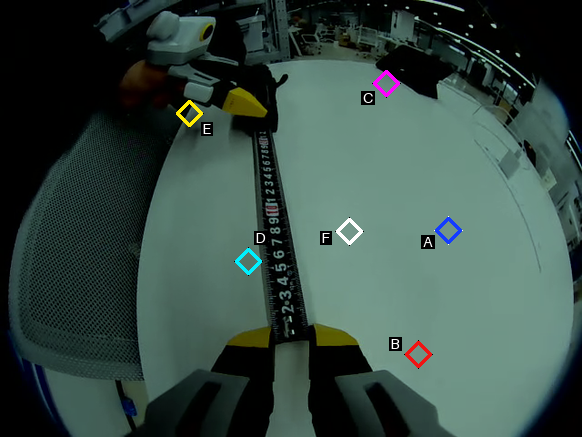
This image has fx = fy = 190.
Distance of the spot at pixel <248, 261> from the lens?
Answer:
5.8 inches.
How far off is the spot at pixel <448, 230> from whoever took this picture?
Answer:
5.6 inches.
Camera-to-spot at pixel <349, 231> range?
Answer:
5.9 inches.
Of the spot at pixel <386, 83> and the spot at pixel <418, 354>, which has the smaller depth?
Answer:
The spot at pixel <418, 354>.
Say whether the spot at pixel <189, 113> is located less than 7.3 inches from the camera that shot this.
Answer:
No.
